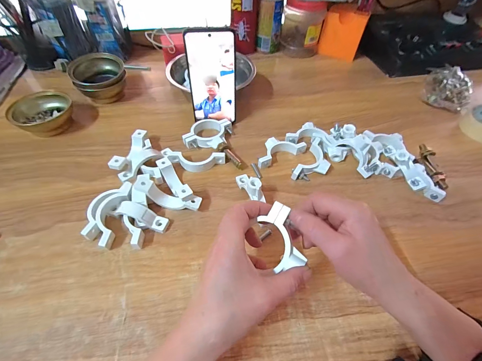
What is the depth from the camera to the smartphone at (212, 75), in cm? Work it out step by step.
Edges: (208, 27), (211, 119)
Physical size parallel to the image plane ≈ 14.8 cm
Size in pixels = √((211 − 208)² + (119 − 27)²) = 92 px
Focal length ≈ 250 px
Depth = focal length × physical size ÷ size in pixels = 250 × 14.8 ÷ 92 = 40.2 cm
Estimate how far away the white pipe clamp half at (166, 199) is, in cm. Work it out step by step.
Edges: (135, 181), (198, 209)
Physical size parallel to the image plane ≈ 9.4 cm
Size in pixels = √((198 − 135)² + (209 − 181)²) = 69 px
Depth = focal length × physical size ÷ size in pixels = 250 × 9.4 ÷ 69 = 34.1 cm
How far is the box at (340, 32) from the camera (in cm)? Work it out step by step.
Edges: (352, 4), (331, 57)
Physical size parallel to the image plane ≈ 14.3 cm
Size in pixels = √((352 − 331)² + (57 − 4)²) = 57 px
Depth = focal length × physical size ÷ size in pixels = 250 × 14.3 ÷ 57 = 62.7 cm
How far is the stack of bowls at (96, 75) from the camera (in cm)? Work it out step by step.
Edges: (67, 73), (126, 73)
Physical size parallel to the image plane ≈ 11.8 cm
Size in pixels = 126 − 67 = 59 px
Depth = focal length × physical size ÷ size in pixels = 250 × 11.8 ÷ 59 = 50.0 cm
